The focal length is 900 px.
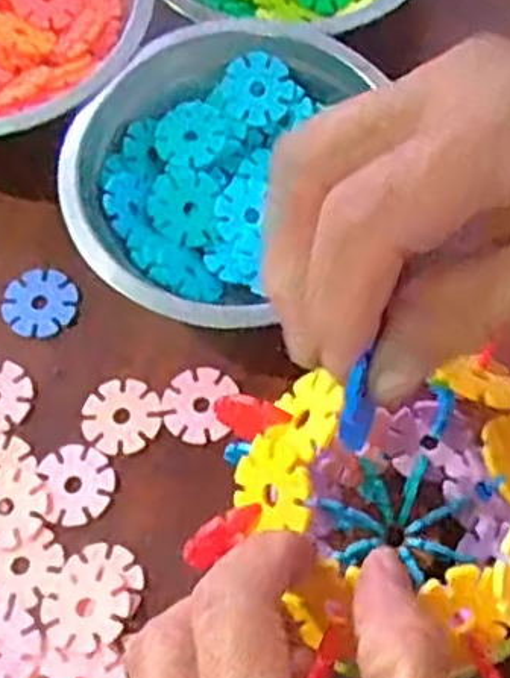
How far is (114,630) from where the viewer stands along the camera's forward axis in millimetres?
338

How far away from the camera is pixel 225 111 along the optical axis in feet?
1.34

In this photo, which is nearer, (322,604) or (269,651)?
(269,651)

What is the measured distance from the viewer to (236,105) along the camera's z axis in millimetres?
407

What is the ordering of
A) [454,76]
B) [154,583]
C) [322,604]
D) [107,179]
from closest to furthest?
[454,76] < [322,604] < [154,583] < [107,179]

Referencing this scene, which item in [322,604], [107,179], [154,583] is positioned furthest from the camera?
[107,179]

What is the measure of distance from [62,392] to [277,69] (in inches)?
6.67

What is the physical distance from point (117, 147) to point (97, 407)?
0.376ft

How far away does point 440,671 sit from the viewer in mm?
214

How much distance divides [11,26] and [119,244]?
0.13 m

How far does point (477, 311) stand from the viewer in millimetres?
191

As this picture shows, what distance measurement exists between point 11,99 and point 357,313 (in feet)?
0.90

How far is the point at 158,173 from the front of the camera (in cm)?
40.1

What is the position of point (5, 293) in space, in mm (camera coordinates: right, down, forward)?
(-107, -20, 399)

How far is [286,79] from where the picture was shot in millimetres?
403

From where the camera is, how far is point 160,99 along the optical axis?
0.41 metres

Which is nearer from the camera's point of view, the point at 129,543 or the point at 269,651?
the point at 269,651

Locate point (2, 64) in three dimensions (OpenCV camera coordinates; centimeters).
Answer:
(-11.3, -12.4, 41.7)

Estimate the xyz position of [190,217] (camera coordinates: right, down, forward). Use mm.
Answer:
(-28, -53, 392)

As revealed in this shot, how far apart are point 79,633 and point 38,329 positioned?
0.418 feet

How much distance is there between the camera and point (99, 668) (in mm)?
333

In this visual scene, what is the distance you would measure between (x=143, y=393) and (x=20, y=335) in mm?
60

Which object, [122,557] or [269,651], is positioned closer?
[269,651]
